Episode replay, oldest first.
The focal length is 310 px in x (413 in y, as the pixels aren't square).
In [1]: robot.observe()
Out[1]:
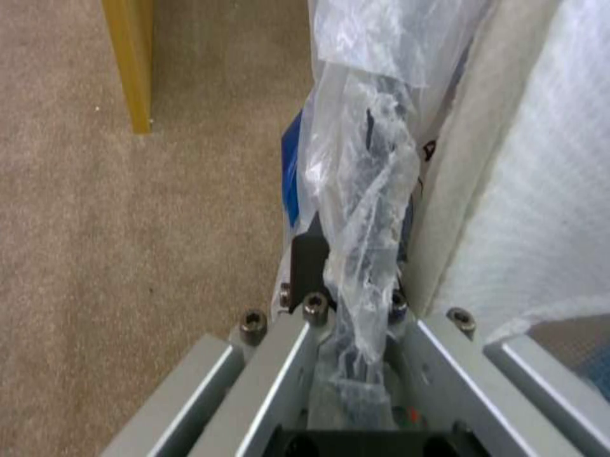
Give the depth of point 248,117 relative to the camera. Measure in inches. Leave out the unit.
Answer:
22.6
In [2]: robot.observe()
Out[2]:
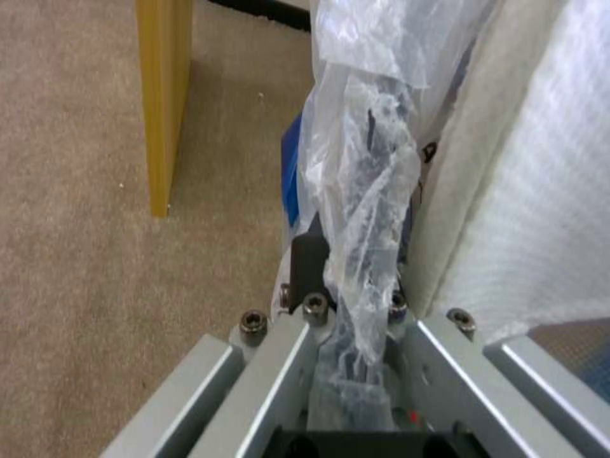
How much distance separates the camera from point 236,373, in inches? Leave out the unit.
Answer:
3.3
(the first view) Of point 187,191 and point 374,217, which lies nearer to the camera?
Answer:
point 374,217
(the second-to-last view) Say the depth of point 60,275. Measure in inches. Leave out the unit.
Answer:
15.4
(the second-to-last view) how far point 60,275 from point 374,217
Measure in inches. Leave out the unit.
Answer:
17.6
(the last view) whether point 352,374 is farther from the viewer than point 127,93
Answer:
no
